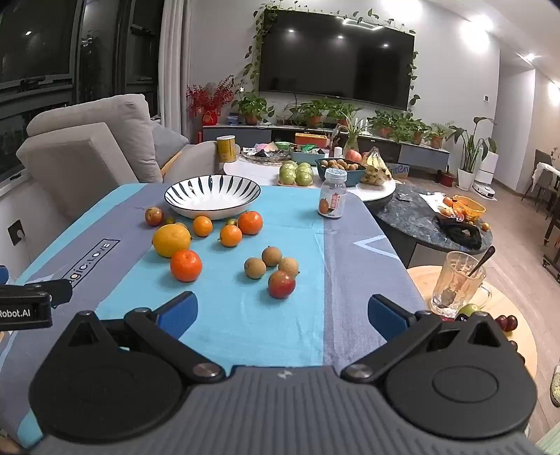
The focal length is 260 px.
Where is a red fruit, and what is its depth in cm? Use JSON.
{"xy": [281, 284], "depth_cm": 28.3}
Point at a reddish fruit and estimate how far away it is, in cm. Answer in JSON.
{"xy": [153, 216], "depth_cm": 40.3}
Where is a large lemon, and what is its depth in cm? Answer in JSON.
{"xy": [170, 240], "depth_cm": 32.4}
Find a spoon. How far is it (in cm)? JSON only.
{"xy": [482, 260], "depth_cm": 38.3}
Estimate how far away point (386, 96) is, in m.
2.434
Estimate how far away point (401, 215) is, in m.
1.006
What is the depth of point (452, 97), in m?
2.404
